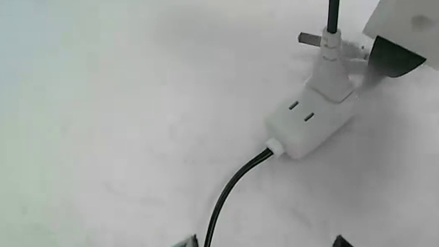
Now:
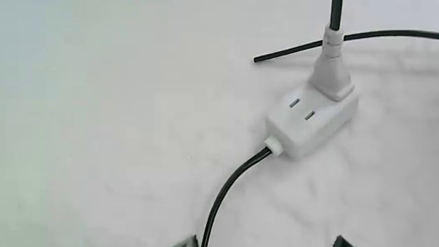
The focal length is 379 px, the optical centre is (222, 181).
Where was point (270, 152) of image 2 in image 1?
[271, 153]
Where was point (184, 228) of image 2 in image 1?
[184, 229]
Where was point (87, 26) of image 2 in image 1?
[89, 30]
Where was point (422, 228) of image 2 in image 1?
[421, 228]
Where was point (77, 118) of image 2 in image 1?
[79, 121]
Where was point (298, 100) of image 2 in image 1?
[297, 102]
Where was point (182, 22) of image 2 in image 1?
[183, 25]
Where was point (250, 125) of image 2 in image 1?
[250, 127]
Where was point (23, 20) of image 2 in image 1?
[26, 25]
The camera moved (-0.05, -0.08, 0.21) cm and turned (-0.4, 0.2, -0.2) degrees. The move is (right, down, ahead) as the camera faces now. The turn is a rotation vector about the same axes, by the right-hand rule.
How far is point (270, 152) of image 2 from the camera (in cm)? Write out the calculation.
In image 1: (271, 153)
Lens distortion: small
With the camera's turn undone = (271, 153) rotated by (0.4, -0.2, 0.2) degrees = (270, 151)
Shift in y = 151 - 152 = -1 px, too small to triangulate
Estimated depth ~ 21.2 cm
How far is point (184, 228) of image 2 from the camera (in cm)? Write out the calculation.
In image 1: (184, 229)
Lens distortion: small
With the camera's turn undone = (184, 229) rotated by (0.4, -0.2, 0.2) degrees = (183, 226)
Shift in y = 226 - 228 = -2 px, too small to triangulate
Estimated depth ~ 21.1 cm
